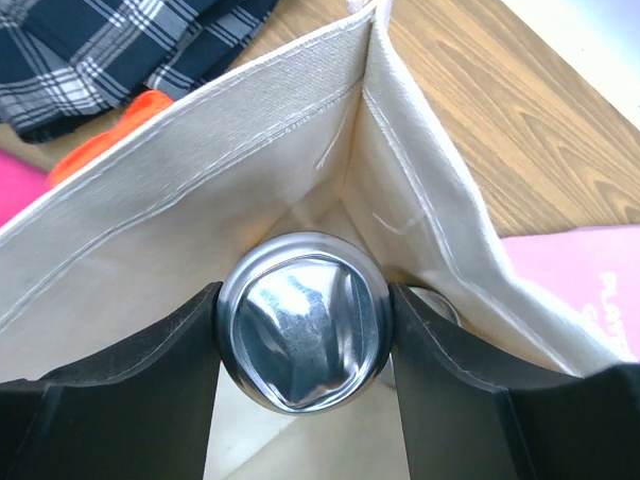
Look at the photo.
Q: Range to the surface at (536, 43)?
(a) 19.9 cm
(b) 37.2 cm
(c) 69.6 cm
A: (b)
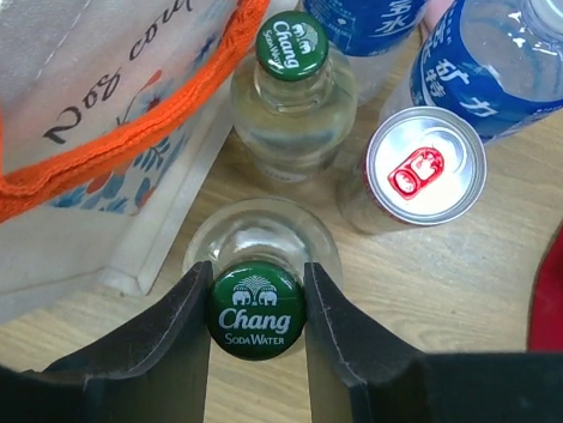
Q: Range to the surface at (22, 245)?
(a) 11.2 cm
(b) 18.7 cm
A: (b)
